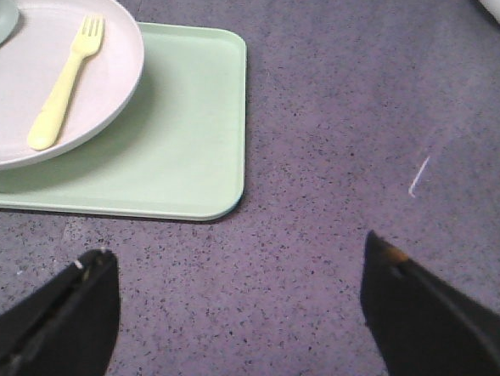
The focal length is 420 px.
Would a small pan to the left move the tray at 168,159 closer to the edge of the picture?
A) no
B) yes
A
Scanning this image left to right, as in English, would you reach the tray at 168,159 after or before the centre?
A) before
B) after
A
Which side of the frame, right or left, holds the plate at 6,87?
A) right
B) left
B
